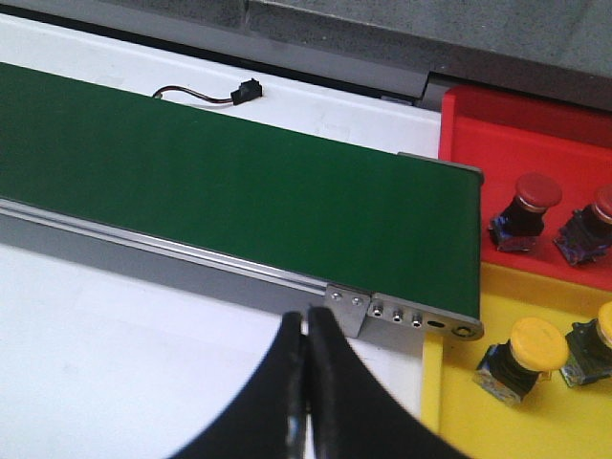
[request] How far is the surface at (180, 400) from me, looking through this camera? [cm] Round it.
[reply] 35
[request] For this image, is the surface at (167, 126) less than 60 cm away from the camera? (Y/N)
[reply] Y
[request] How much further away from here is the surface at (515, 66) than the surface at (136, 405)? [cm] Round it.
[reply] 16
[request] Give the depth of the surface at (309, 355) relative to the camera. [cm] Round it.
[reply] 9
